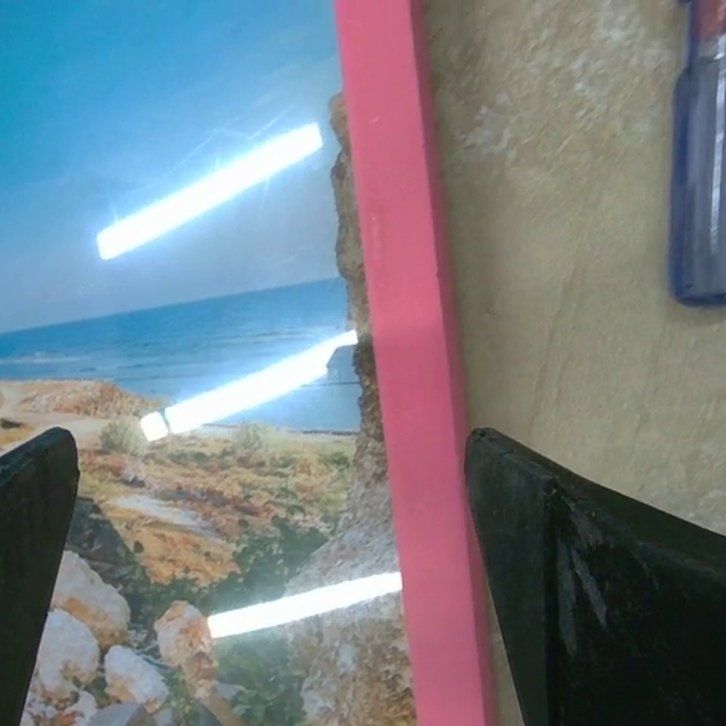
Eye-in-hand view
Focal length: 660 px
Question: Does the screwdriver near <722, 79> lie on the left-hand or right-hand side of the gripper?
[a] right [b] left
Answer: a

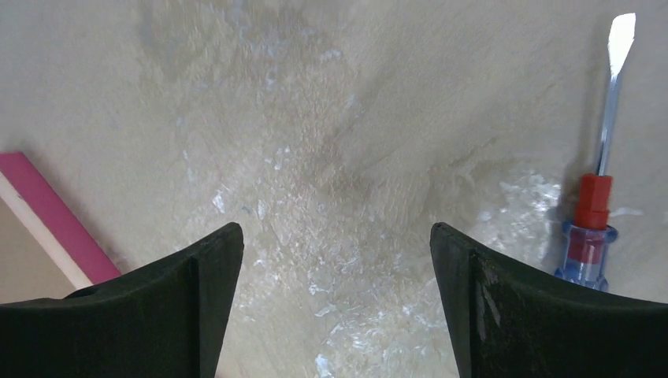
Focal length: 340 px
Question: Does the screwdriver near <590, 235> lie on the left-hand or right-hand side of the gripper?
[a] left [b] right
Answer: b

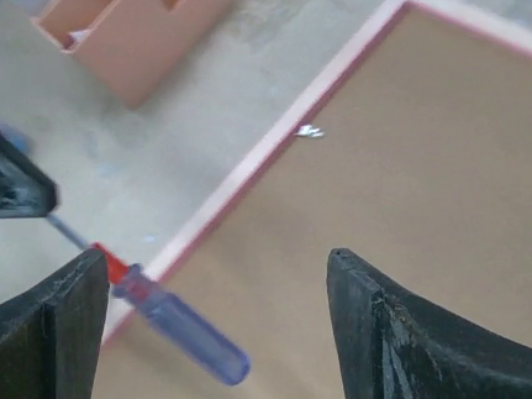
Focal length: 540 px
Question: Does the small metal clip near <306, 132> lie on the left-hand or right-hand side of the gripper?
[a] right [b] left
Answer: a

